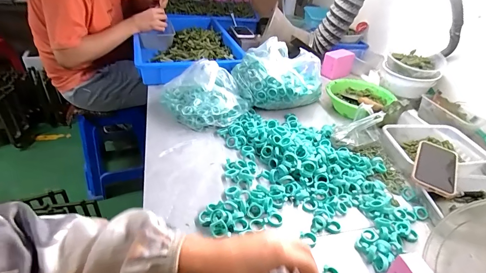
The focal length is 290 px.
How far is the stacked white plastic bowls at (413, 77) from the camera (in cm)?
91.8
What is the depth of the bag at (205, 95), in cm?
76.2
